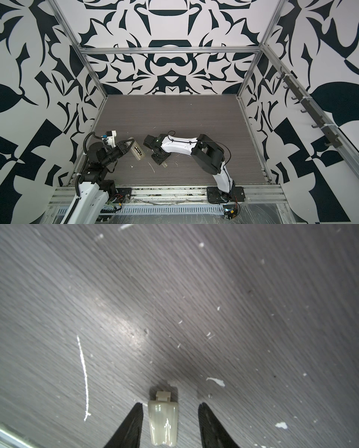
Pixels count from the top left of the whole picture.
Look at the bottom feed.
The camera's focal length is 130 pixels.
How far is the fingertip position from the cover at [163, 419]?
Around 1.2 centimeters, I'd say.
